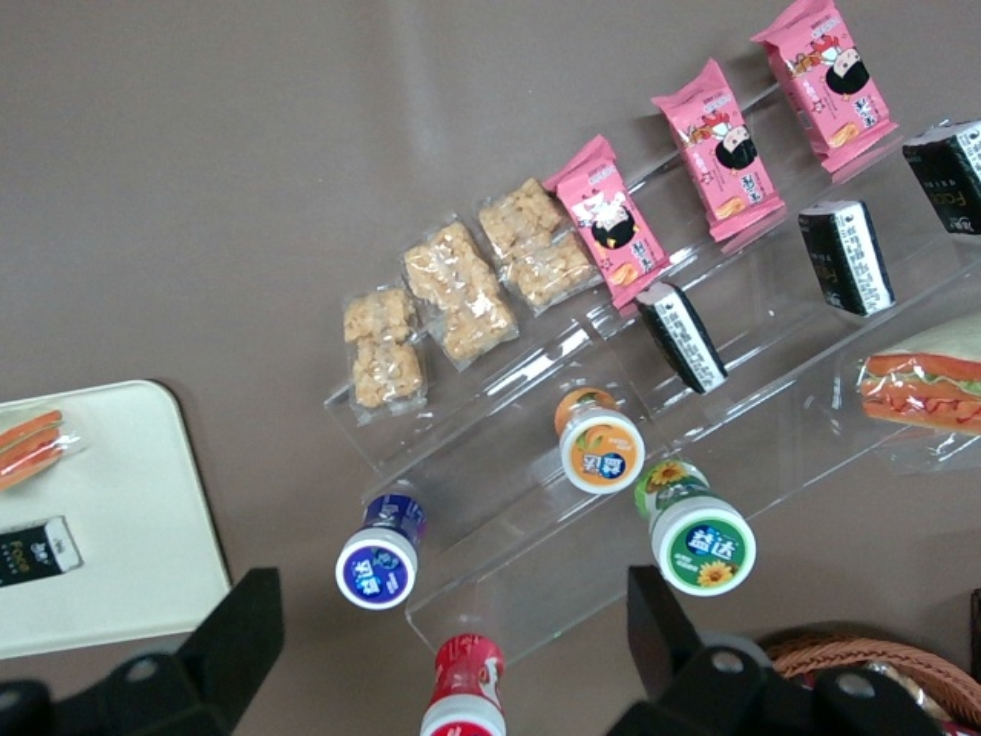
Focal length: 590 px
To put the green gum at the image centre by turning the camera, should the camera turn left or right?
right
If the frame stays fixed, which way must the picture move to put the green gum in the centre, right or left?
left
